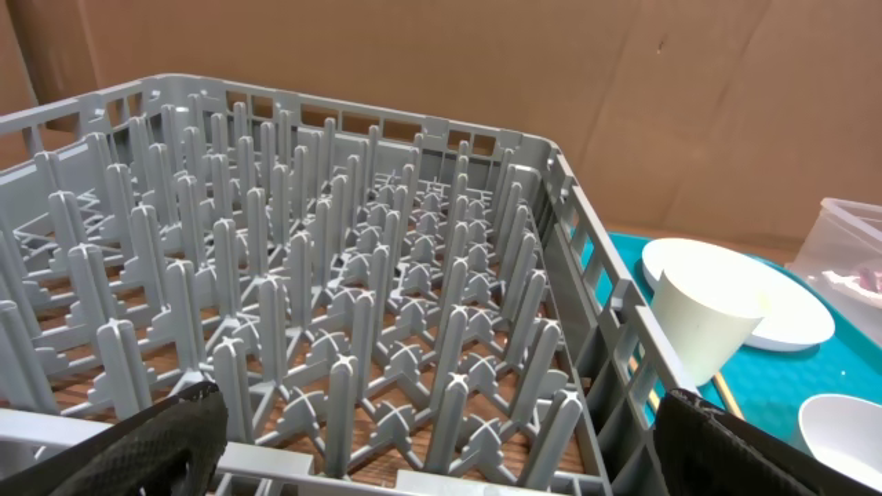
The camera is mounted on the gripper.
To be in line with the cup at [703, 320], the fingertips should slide 18cm to the right.
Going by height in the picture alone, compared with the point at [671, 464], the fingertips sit higher.
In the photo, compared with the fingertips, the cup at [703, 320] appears higher.
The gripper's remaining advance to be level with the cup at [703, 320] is 19cm.
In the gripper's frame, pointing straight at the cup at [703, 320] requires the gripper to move down.
